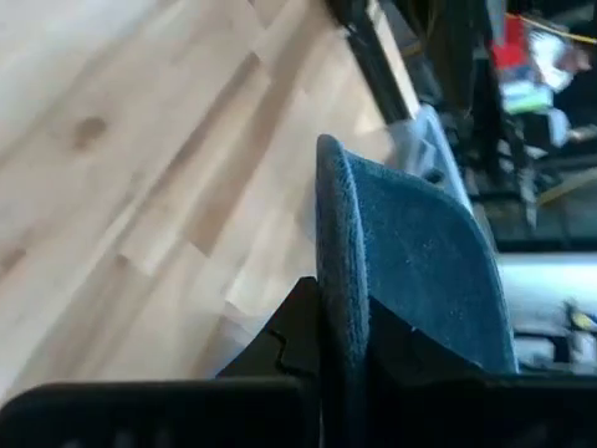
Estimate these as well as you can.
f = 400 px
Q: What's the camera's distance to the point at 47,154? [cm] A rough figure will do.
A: 27 centimetres
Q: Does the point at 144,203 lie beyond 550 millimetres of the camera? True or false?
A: false
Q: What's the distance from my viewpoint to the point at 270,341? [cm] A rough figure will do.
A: 7 centimetres
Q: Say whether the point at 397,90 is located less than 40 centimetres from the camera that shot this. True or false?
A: false
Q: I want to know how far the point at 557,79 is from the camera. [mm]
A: 3092 millimetres
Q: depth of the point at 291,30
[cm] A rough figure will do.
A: 52 centimetres
